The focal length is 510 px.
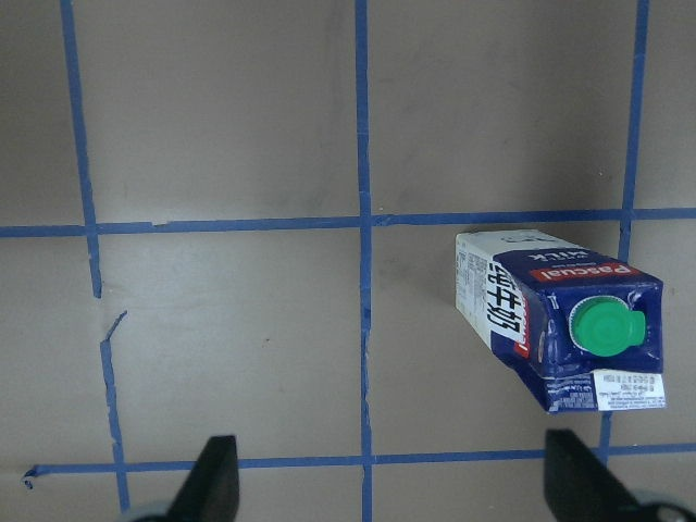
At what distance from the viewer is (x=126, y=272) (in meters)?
0.46

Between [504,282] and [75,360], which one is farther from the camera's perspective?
[75,360]

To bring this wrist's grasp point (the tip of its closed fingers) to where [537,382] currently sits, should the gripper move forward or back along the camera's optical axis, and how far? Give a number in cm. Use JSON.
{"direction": "forward", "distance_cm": 12.6}

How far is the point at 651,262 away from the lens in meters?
0.47

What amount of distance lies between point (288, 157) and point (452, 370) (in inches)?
9.89

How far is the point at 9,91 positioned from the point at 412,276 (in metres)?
0.38

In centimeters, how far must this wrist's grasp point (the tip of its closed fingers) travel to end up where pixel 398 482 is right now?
38.7

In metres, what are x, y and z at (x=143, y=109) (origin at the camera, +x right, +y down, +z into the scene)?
(-0.176, -0.129, 0.429)

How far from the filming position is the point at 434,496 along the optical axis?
1.683 ft

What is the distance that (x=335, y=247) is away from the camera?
457 mm

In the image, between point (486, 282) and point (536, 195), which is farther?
point (536, 195)

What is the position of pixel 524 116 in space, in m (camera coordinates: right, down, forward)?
(0.151, -0.125, 0.437)

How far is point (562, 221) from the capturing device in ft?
1.50

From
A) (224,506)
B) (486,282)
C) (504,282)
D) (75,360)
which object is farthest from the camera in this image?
(75,360)

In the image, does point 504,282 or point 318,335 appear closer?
point 504,282

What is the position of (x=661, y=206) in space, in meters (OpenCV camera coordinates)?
(0.281, -0.050, 0.456)

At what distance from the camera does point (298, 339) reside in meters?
0.47

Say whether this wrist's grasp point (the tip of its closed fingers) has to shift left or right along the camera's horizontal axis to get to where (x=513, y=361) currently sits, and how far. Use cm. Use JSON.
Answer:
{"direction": "right", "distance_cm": 9.4}

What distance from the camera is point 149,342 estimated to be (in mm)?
472

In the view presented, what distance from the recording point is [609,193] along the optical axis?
17.80 inches

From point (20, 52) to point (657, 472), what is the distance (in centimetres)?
71.2

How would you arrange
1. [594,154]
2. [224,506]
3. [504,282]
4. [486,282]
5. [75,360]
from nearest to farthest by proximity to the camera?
[224,506] < [504,282] < [486,282] < [594,154] < [75,360]

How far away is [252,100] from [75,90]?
5.86 inches

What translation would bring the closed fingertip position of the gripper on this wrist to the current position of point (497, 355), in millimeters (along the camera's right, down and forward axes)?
(91, 8, 194)

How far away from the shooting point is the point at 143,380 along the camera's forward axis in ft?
1.57

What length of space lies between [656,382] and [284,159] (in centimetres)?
31.8

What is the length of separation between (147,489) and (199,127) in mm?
358
